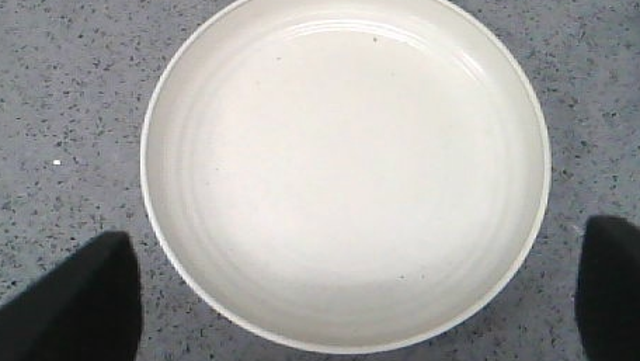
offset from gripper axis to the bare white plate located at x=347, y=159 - left by 0.1 cm, down by 8.6 cm
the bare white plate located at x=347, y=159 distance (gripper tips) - 22.7 cm
